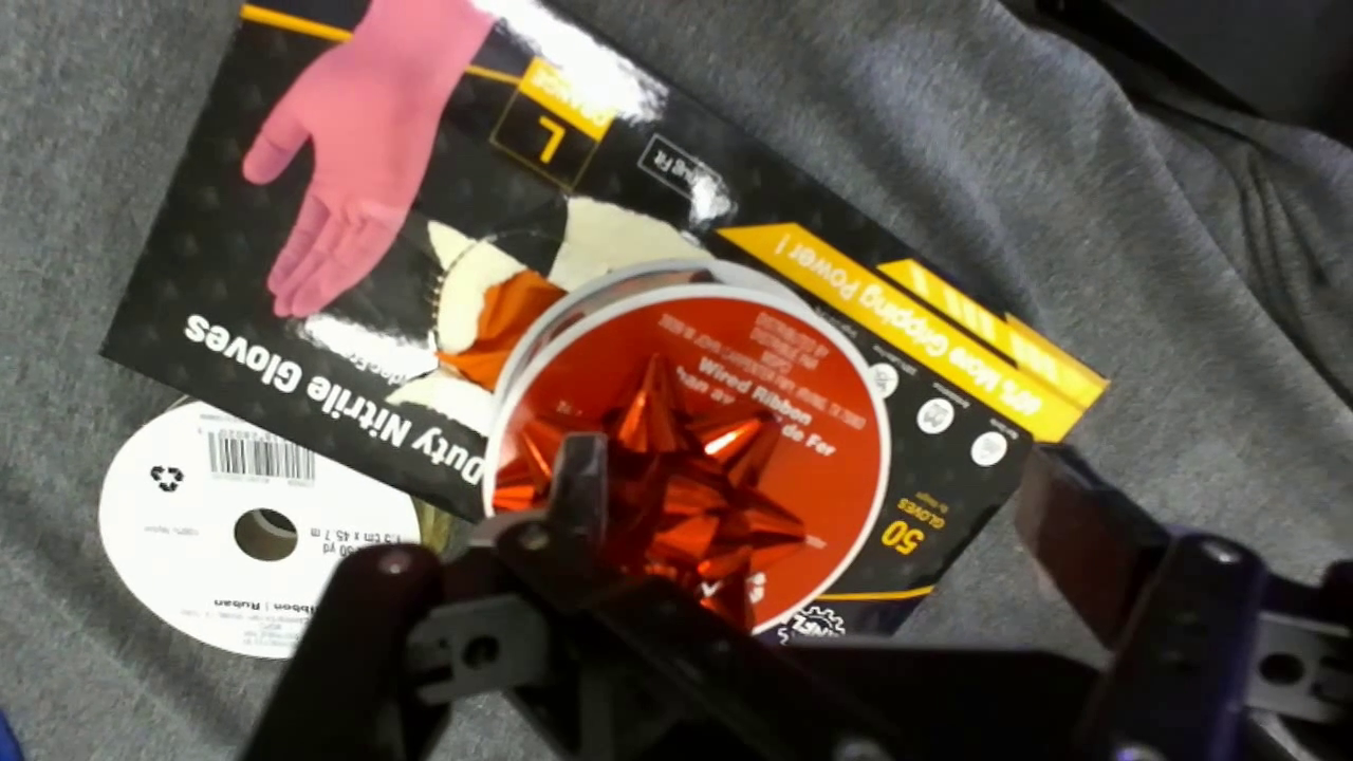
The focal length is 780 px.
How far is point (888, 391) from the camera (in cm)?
21.5
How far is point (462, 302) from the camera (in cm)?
19.6
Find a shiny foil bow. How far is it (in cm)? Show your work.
Position in the image: (702, 532)
Edges: (543, 416), (804, 541)
Size in pixels = √((804 - 543)² + (541 - 416)²) = 289 px
Real size ≈ 7.2 cm
Distance = focal length × real size / size in pixels = 780 × 7.2 / 289 = 19.4 cm
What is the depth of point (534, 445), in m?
0.18
